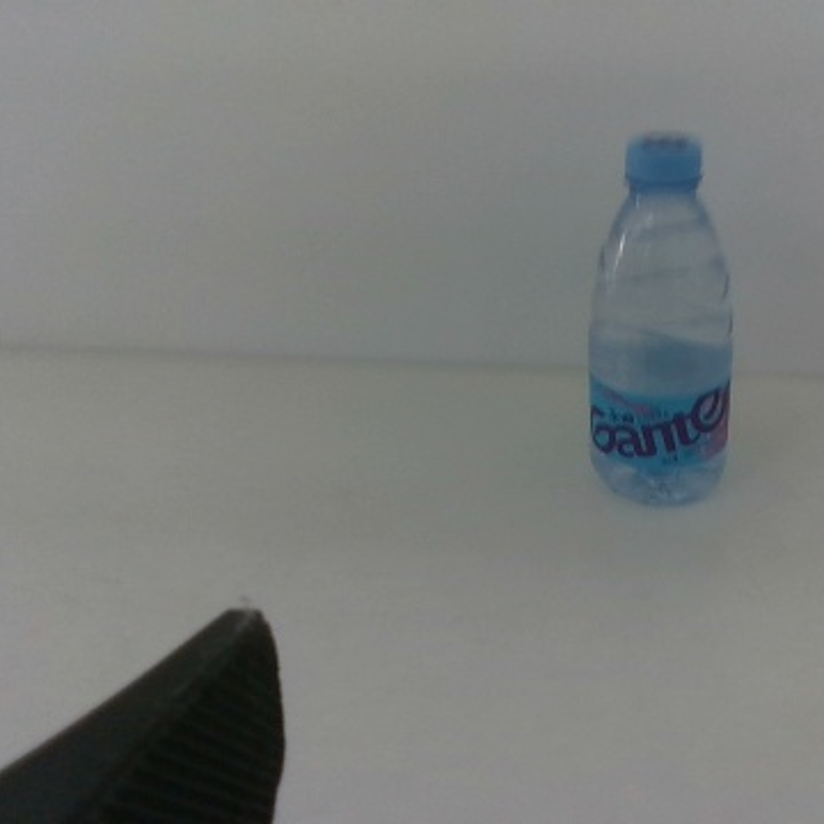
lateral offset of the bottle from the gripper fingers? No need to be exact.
It comes to 4 cm right.

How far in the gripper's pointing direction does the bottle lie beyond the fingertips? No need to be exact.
32 cm in the pointing direction.

